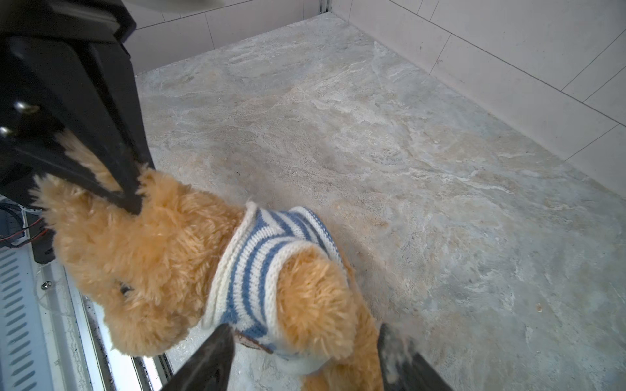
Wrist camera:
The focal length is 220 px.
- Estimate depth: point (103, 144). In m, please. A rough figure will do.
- ~0.11 m.
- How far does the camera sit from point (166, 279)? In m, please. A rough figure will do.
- ~0.12 m.
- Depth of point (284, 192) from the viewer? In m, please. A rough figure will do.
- ~0.36 m.
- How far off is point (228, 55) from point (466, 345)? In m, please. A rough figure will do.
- ~0.68 m.
